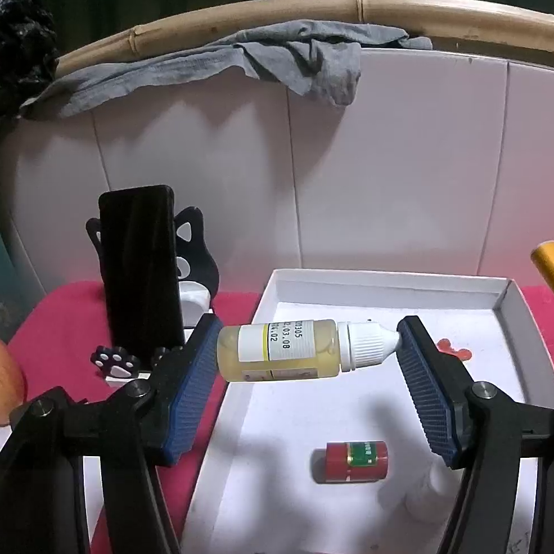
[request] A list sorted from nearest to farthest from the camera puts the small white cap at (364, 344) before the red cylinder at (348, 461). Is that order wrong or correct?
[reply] Correct
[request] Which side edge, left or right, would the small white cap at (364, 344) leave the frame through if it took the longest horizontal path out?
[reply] Left
